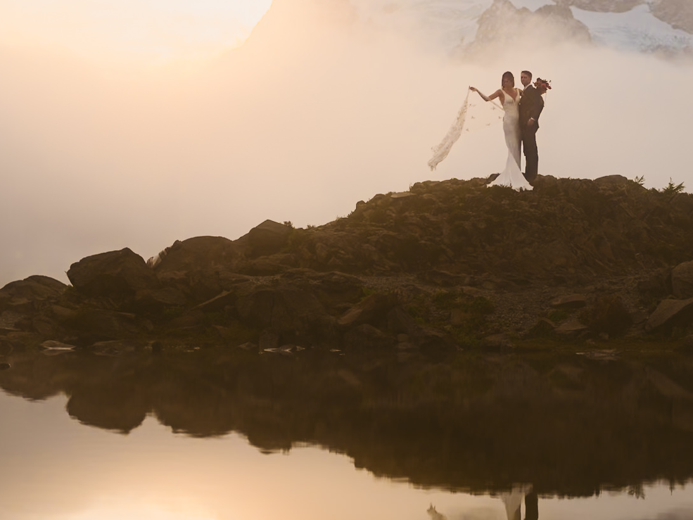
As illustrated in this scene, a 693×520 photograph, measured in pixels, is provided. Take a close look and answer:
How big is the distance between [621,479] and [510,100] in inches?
1646

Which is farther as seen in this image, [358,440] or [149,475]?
[358,440]

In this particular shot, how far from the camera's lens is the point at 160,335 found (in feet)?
219

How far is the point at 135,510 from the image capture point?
23.9 meters

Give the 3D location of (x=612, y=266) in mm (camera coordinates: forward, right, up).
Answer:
(76728, 16664, -455)

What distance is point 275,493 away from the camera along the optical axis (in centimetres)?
2557

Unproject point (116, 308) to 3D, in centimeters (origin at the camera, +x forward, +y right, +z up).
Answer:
(6958, -1225, -258)

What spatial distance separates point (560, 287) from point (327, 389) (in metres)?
30.2

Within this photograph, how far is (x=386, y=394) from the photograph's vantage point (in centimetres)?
4349

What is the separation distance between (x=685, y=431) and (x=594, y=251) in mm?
44498

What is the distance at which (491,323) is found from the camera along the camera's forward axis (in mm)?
65917

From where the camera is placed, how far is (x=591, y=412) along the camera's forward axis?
124 feet

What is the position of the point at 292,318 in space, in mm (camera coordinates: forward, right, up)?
(65345, -2707, -3021)

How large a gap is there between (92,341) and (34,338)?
3465 mm

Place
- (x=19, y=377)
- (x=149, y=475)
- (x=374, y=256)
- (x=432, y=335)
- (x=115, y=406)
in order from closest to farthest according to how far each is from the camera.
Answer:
(x=149, y=475) < (x=115, y=406) < (x=19, y=377) < (x=432, y=335) < (x=374, y=256)

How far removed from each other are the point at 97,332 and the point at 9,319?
8186 millimetres

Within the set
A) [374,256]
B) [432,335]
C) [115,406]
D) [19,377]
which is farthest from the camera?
[374,256]

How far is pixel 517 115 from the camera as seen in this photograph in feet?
221

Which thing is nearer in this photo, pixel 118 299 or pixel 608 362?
pixel 608 362

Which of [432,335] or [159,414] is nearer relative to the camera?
[159,414]

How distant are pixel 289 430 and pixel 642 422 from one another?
10.1 metres

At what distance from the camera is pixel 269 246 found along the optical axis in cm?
7866

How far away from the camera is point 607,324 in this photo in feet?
212
